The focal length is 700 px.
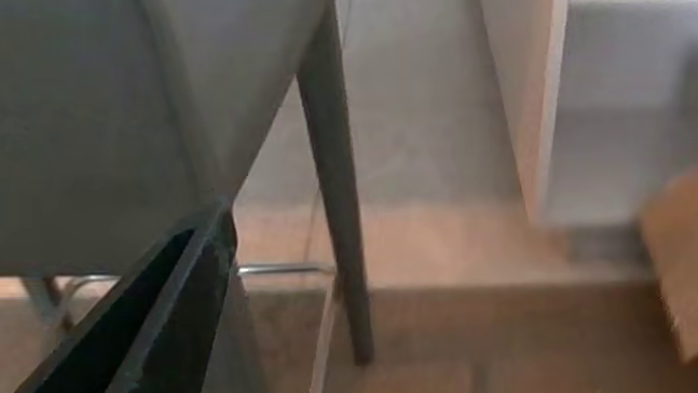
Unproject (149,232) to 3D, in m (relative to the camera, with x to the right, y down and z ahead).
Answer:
(-0.090, 0.017, 0.338)

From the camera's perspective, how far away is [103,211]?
0.33 metres

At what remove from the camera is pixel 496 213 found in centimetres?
116.7

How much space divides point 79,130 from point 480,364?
0.72m

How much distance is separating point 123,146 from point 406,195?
95.2 centimetres

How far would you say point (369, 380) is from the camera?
3.010ft

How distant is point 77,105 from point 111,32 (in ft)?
0.12

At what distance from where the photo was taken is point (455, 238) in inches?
44.36

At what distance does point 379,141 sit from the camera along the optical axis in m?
1.40

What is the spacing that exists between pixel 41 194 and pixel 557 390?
0.72 m

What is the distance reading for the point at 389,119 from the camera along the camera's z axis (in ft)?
4.82

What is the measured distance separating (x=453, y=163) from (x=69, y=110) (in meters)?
1.05

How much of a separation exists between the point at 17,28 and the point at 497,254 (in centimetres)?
89.0

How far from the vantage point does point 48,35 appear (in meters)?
0.28

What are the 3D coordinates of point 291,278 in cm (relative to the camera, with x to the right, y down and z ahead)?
(-8.3, 12.6, 109.4)

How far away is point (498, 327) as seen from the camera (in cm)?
96.2

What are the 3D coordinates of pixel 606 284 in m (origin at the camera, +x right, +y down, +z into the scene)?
(0.390, 0.132, 1.003)

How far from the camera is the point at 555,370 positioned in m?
0.89
